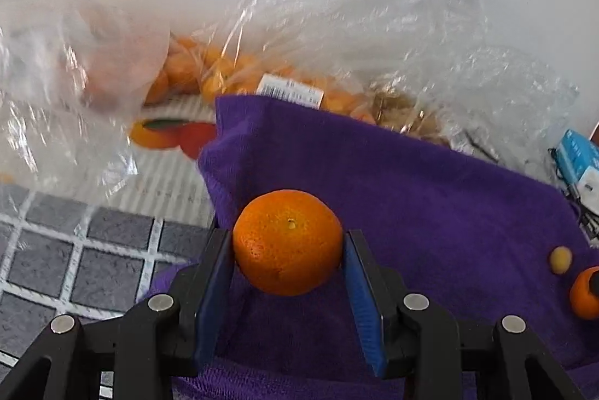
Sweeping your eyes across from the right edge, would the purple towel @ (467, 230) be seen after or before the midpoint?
before
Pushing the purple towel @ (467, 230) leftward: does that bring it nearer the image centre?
yes
